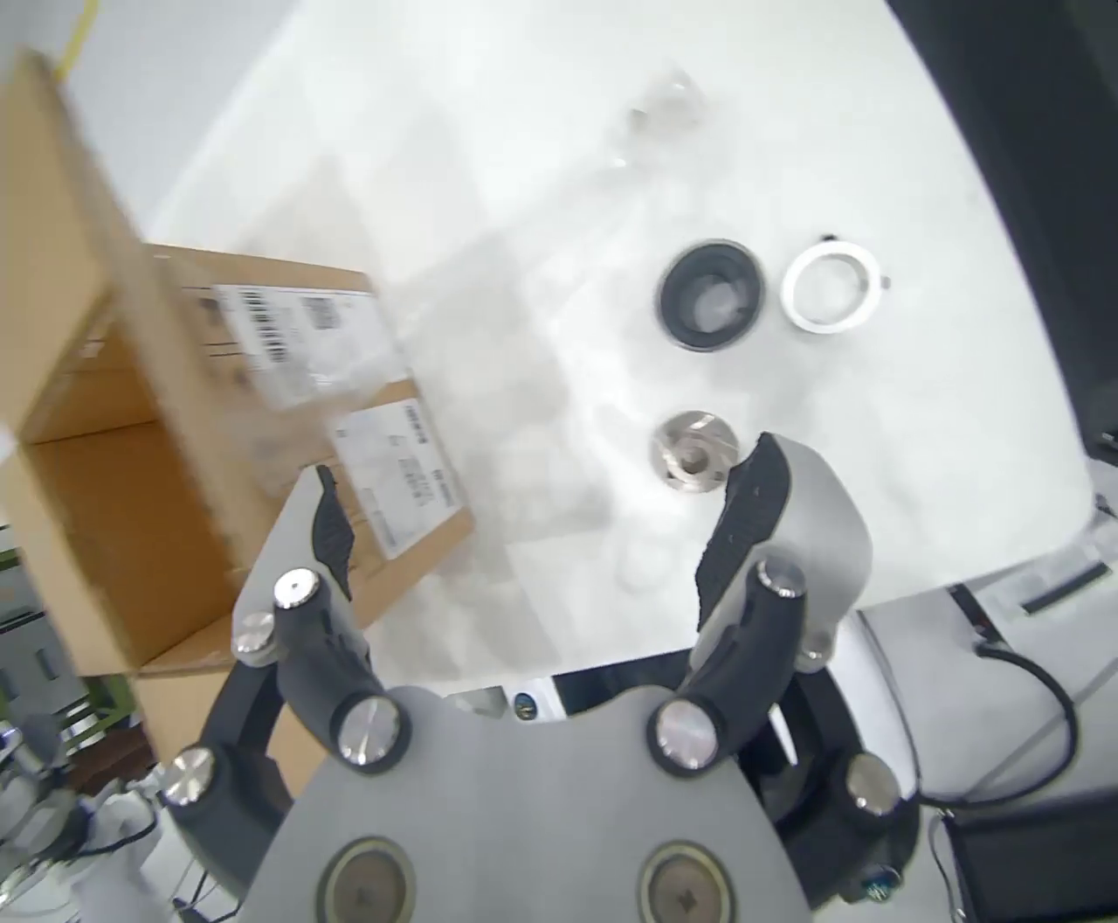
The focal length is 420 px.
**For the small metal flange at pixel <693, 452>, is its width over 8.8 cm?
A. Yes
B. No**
B

